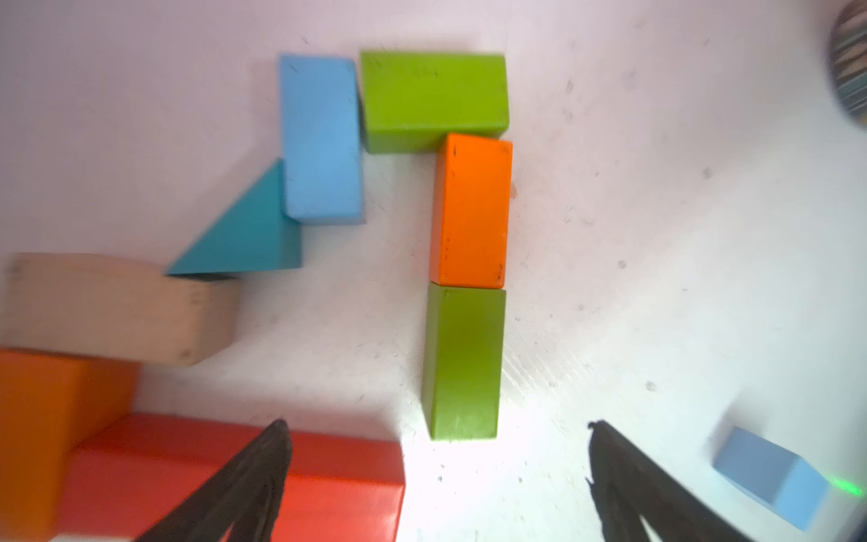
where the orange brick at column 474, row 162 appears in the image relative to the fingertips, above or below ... above
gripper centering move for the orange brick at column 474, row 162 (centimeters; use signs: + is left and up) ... -1.6, +6.7
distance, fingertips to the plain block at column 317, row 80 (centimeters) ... 12.6
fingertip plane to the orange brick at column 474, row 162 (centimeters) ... 6.8
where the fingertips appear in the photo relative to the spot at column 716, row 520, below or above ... above
